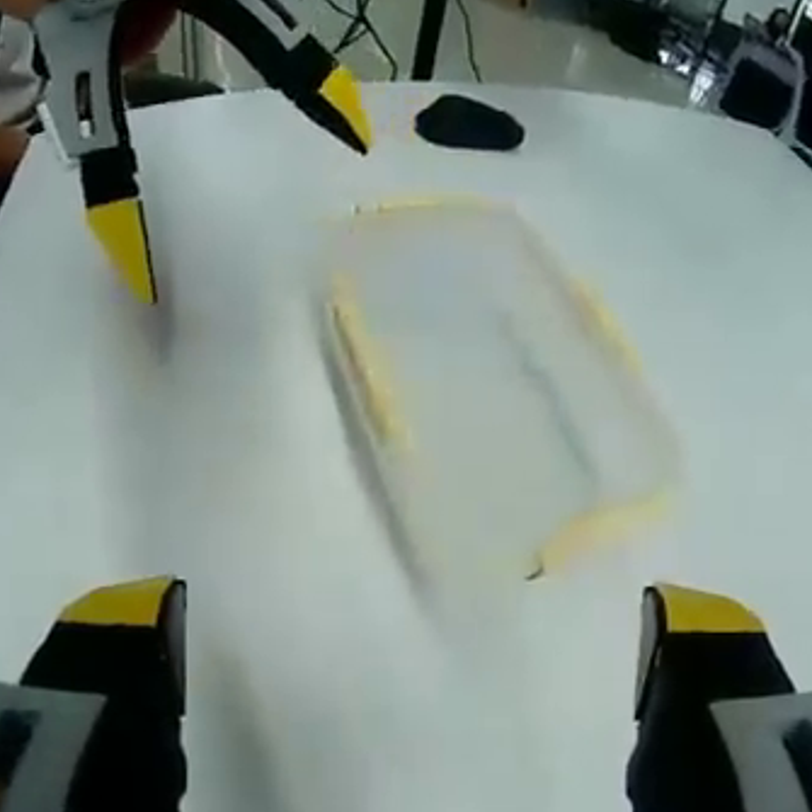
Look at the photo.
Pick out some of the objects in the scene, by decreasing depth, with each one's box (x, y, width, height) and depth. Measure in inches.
1. gray chair: [715, 39, 90, 104]; 106.0 in
2. black computer mouse: [414, 95, 110, 58]; 17.2 in
3. clear plastic container: [327, 199, 354, 388]; 10.3 in

